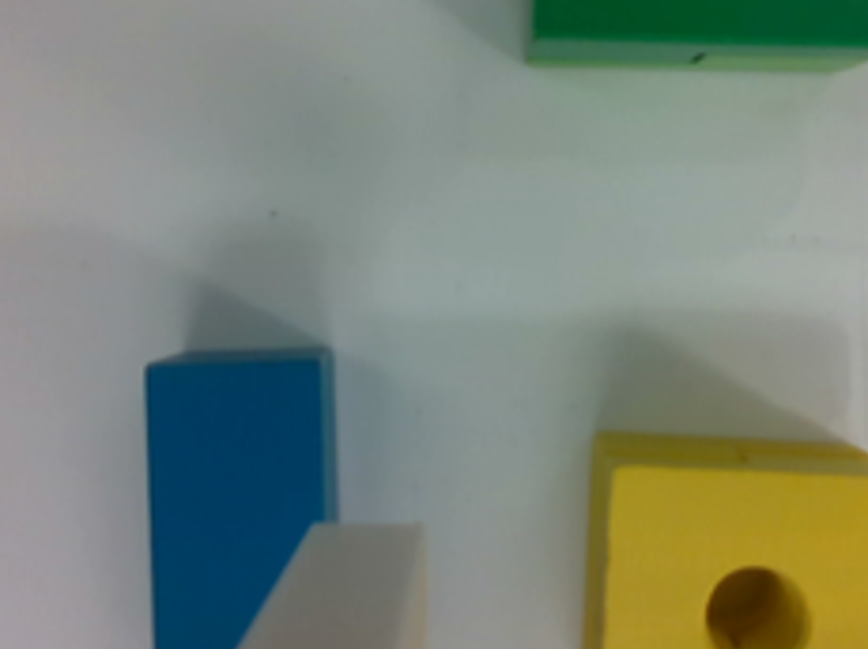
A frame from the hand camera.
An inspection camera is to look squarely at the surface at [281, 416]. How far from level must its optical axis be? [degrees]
approx. 86°
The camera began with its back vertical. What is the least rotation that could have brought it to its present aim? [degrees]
approx. 85°
